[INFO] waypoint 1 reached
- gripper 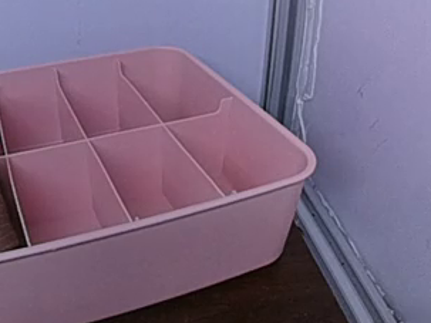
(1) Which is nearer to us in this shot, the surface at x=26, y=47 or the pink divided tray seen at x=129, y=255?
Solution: the pink divided tray seen at x=129, y=255
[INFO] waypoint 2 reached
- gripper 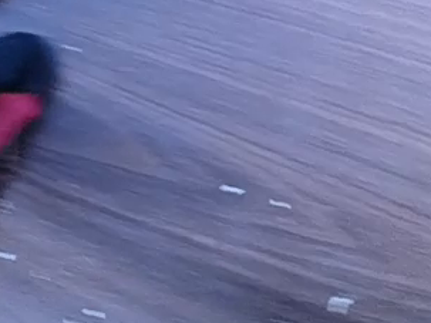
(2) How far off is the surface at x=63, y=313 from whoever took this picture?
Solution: 0.194 metres
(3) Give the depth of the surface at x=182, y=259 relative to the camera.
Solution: 0.199 metres
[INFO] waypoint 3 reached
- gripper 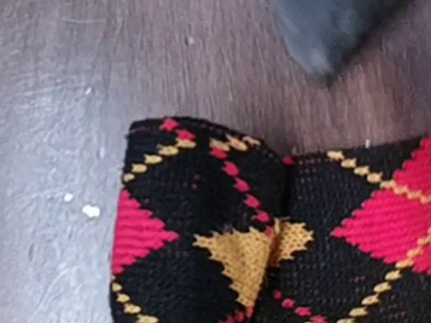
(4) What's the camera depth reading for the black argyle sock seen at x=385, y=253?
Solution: 0.100 metres
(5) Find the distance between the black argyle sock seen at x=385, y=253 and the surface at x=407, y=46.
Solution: 0.055 metres
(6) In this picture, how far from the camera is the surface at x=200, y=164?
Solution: 0.091 metres
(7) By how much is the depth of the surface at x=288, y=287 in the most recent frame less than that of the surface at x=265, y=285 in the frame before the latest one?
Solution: 0.088 metres
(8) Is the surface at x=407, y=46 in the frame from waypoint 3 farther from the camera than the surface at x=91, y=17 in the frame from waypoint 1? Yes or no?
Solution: no
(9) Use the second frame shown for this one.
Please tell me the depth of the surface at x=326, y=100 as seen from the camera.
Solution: 0.224 metres
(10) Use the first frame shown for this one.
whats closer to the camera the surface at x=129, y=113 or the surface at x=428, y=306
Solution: the surface at x=428, y=306
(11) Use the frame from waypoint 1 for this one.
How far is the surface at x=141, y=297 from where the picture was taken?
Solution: 0.285 metres
